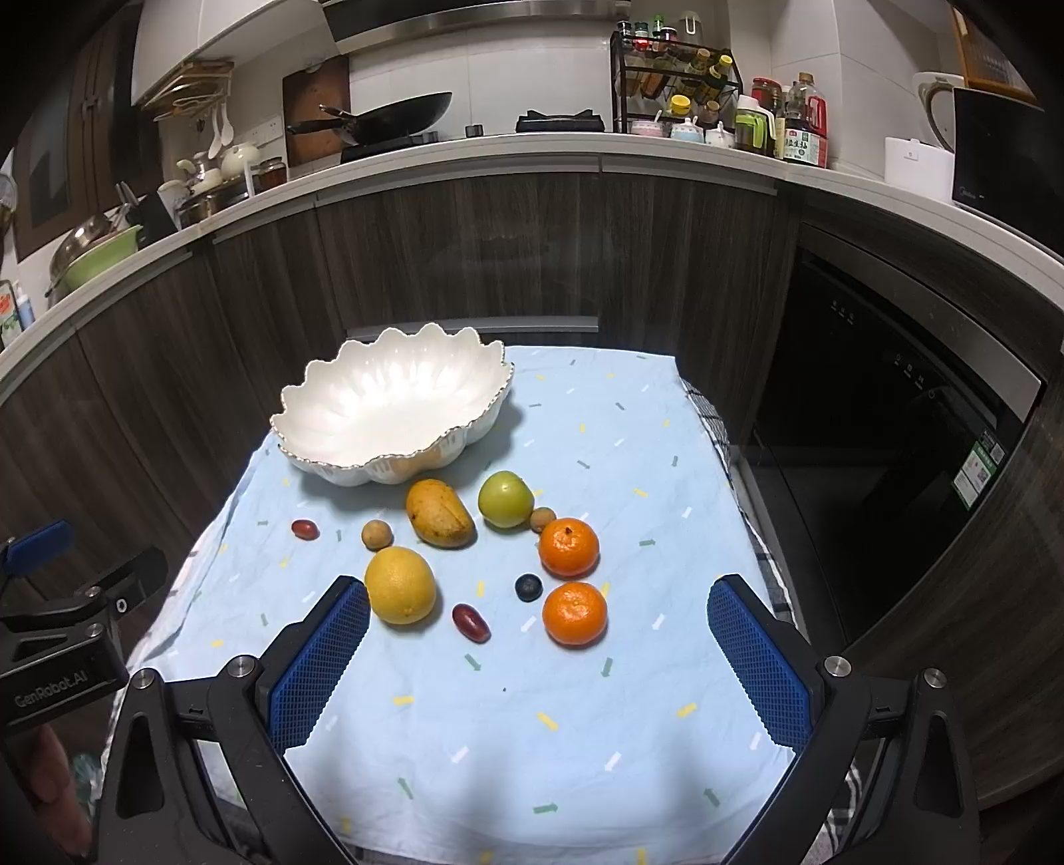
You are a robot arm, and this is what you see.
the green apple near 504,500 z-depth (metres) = 0.34
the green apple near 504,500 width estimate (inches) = 2
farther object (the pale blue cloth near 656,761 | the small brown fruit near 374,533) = small brown fruit
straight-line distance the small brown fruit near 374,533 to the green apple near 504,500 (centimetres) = 12
